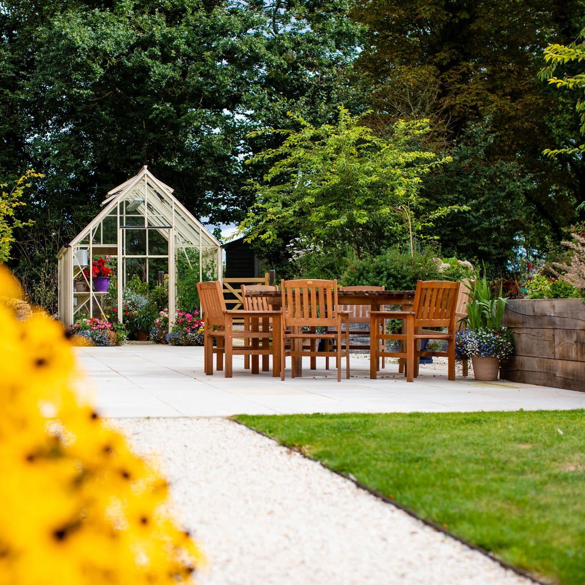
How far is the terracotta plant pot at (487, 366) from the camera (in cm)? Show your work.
Edge pixels: (472, 367), (499, 367)
True size ~ 30.3 cm
Size in pixels = 499 - 472 = 27 px
Focal length ~ 790 px
Distance from the camera = focal length * true size / size in pixels = 790 * 30.3 / 27 = 886.6 cm
